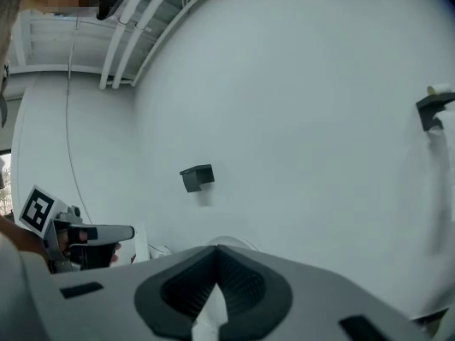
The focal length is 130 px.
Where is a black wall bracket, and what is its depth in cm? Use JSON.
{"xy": [197, 175], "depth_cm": 68.1}
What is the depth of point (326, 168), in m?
0.372
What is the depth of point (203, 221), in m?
0.826
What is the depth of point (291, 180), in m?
0.460
